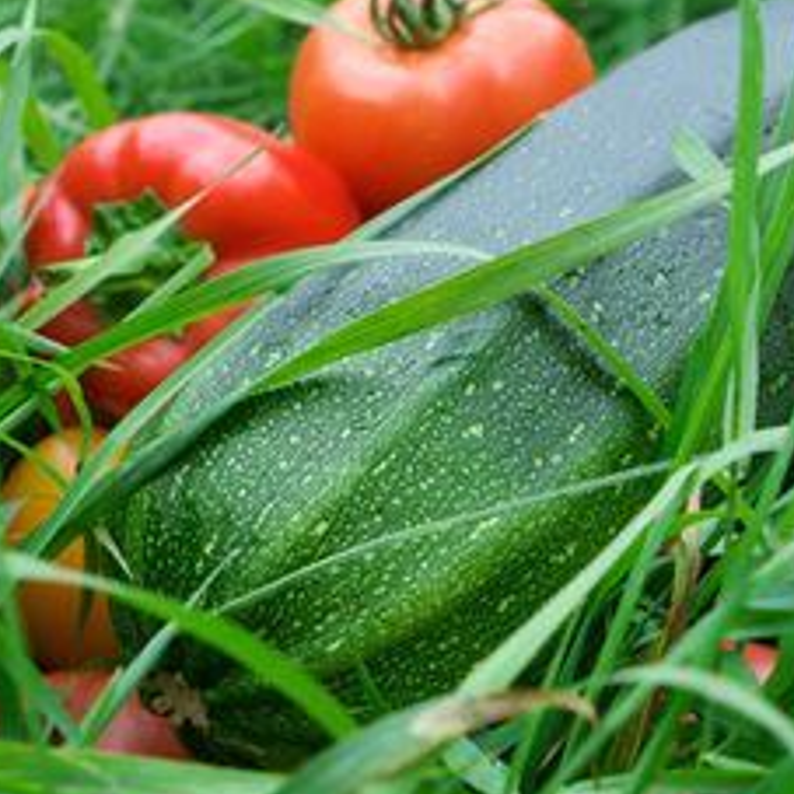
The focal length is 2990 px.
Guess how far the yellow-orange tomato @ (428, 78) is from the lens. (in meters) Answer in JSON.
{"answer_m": 0.801}
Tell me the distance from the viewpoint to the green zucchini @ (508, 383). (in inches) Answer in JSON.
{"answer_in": 26.1}
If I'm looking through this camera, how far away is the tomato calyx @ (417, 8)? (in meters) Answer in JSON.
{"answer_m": 0.818}
